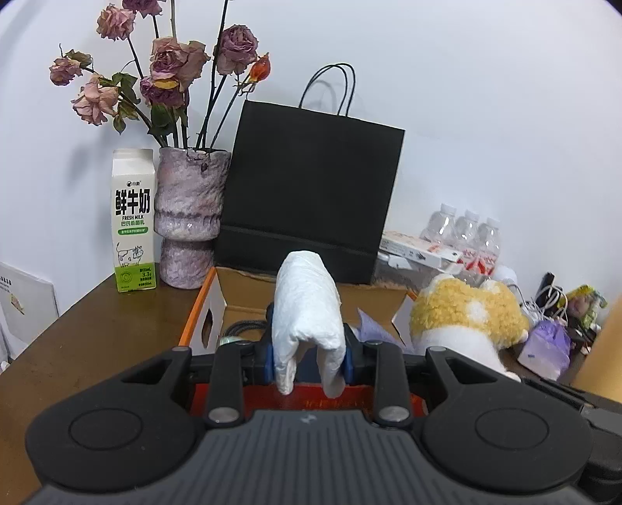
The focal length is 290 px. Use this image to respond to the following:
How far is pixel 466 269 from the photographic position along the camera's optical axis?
54.2cm

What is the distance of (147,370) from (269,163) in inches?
15.13

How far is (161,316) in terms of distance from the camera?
39.0 centimetres

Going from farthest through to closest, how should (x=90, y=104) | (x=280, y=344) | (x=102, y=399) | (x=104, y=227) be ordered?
(x=104, y=227)
(x=90, y=104)
(x=280, y=344)
(x=102, y=399)

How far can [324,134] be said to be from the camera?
40.4 centimetres

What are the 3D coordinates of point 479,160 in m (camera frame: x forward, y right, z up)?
(0.516, 0.359, 0.209)

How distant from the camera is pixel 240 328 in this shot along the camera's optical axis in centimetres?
39.6

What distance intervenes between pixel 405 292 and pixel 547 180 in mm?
501

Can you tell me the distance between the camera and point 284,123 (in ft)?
1.313

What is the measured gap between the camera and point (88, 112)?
10.39 inches

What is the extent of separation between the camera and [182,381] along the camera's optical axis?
0.252 feet

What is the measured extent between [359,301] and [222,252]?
0.238m

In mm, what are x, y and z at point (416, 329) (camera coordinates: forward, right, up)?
(191, 74, -50)

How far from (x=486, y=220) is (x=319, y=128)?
42.2 cm

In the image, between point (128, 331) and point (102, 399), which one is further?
point (128, 331)

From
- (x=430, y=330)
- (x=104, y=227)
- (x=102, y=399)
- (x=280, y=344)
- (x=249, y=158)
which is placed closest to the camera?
(x=102, y=399)

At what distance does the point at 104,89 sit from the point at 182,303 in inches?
13.86

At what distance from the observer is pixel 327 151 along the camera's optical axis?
41.1 cm

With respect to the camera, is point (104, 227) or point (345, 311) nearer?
point (345, 311)

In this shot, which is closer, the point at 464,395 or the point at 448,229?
the point at 464,395

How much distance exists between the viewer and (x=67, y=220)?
1.763ft

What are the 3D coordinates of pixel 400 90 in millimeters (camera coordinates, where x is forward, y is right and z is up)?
(472, 175, 324)

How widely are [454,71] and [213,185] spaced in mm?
526
